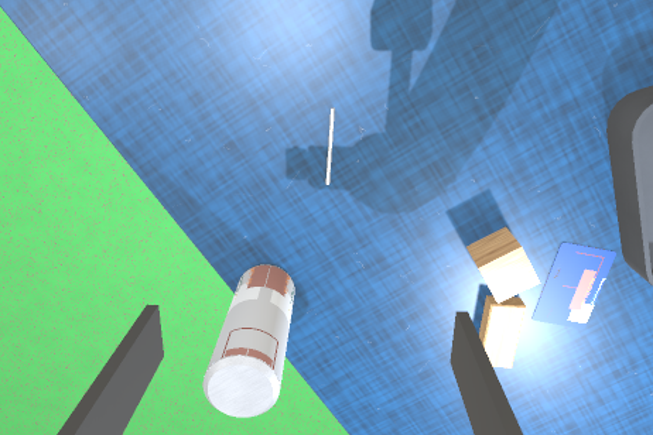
How far in front of the tool tip does the cube located at (503, 264) sit along the gripper's axis, ignoring sideways offset? A rough figure will do.
Approximately 23 cm.

The can is the target. How far do I shift sideways and vertically to align? A rough figure will do.
Left 5 cm, then down 12 cm.

Please estimate how far the driver bit lies ahead of the gripper tips along its pointing axis. A rough figure will do.
Approximately 26 cm.

In this picture, the block located at (502, 329) is left of the gripper or right?
Right.

How far is the fingertip position from the card? A rough figure will do.
Approximately 38 cm.

Relative to the gripper, where exactly is pixel (448, 33): left/right, above/below, ahead/behind? A rough figure will do.
Right 10 cm, then up 9 cm, then forward 26 cm.

How much left-right adjustment before the fingers are lined up with the cube located at (503, 264)? A rough figure will do.
Right 15 cm.

